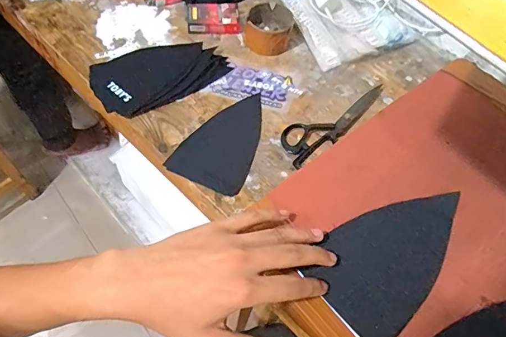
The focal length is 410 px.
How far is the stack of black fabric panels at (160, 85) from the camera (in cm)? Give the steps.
Edges: (99, 101), (227, 58)
True size ≈ 22.0 cm
Apparent size = sqrt((227 - 99)^2 + (101 - 58)^2) = 135 px
Depth = focal length * true size / apparent size = 410 * 22.0 / 135 = 66.8 cm
